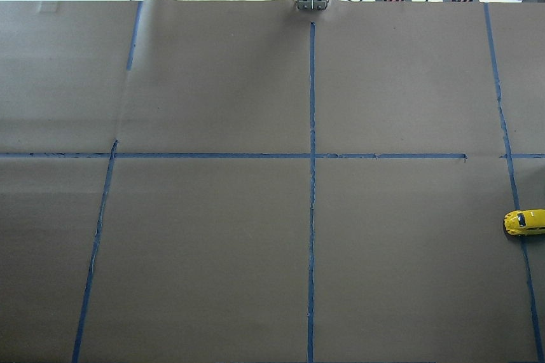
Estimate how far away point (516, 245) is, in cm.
83.4
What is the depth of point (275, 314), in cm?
78.5
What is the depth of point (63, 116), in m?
0.926
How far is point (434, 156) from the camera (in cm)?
90.0
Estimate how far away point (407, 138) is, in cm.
91.2
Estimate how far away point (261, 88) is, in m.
0.952
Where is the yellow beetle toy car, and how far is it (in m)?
(524, 222), 0.811 m
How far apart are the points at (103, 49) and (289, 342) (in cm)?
75.6
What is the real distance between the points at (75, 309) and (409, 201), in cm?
64.0
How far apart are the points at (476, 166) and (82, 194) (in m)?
0.778
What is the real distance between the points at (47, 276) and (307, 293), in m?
0.471
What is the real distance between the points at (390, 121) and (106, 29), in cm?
67.8
